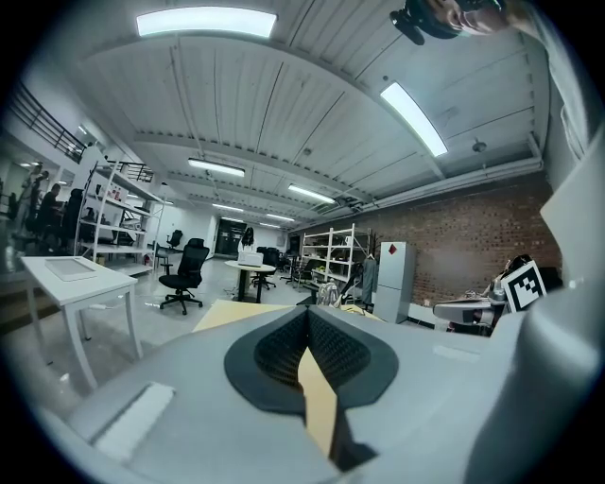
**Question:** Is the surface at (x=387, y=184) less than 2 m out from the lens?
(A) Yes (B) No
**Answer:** B

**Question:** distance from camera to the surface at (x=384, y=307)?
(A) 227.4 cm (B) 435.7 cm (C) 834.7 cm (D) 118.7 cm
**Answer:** A

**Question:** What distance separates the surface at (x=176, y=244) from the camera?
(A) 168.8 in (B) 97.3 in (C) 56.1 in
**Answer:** A

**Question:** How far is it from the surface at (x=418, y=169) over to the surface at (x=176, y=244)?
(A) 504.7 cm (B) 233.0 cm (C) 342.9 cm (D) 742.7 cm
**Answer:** D

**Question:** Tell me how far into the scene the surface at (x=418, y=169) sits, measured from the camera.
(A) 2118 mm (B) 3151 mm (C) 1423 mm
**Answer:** A

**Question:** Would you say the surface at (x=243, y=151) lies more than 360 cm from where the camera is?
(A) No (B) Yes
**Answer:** A

